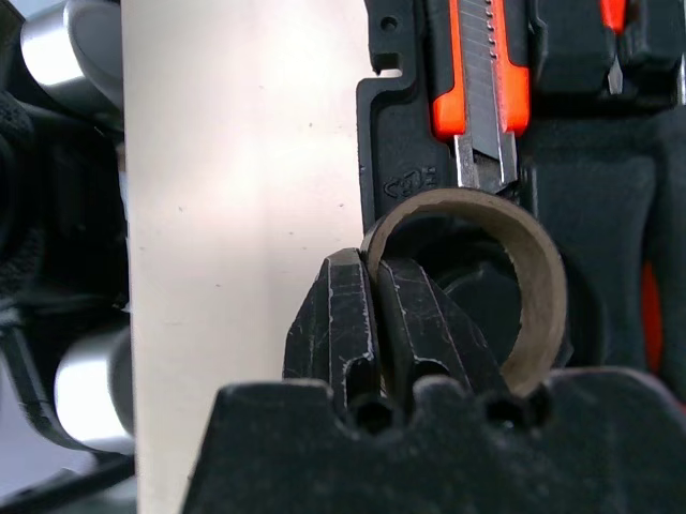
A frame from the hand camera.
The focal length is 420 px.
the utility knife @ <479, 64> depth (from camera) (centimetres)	12
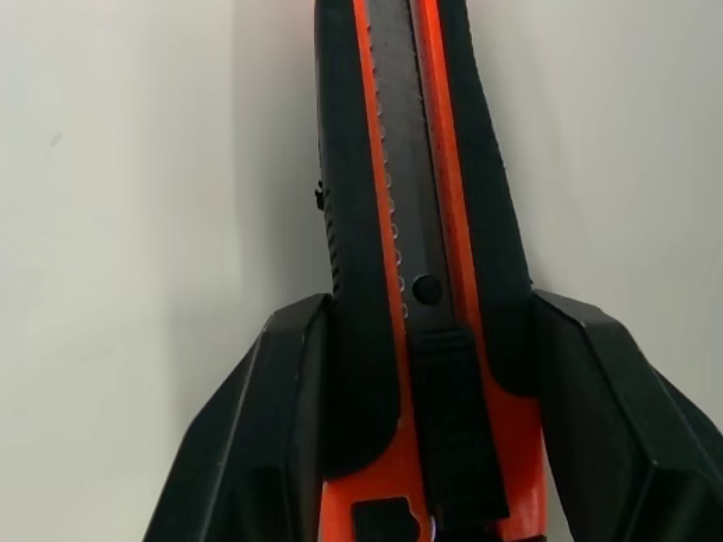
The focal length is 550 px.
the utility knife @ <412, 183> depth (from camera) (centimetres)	10
